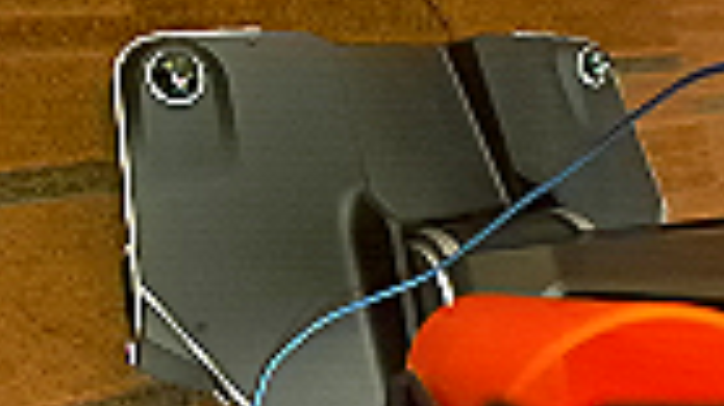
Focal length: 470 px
Q: how far between point [575, 101] and point [476, 195]
(Unit: inches) Digits only.
A: 8.0
Q: Is point [476, 195] located more distant from the camera compared to point [247, 210]? Reply YES or NO.
A: YES
Q: Find the distance between point [575, 101] and the camera. (Unit: inches) Digits only.
A: 24.9
Q: Need depth of point [674, 54] from the camera. (Unit: inches) Digits only.
A: 46.3
Q: Depth of point [455, 382] from the viewer, in inches? Digits only.
A: 4.7
Q: Distance of point [497, 179] from the lens, in inches? Digits only.
A: 23.0
